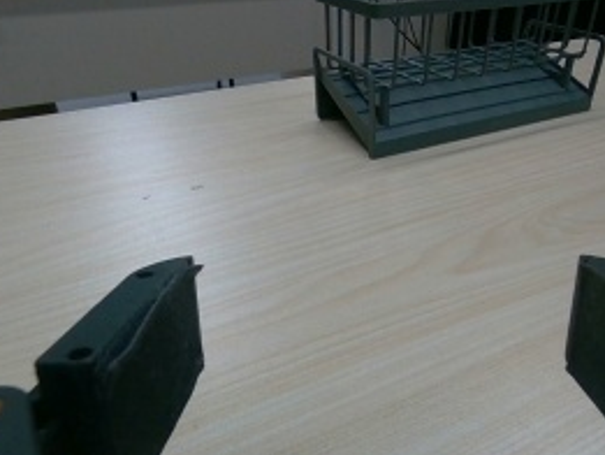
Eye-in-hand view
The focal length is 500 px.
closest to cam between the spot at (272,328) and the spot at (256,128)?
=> the spot at (272,328)
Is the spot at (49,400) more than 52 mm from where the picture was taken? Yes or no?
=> yes
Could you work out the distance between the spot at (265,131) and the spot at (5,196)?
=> 210 mm
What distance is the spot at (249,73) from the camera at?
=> 1721 mm
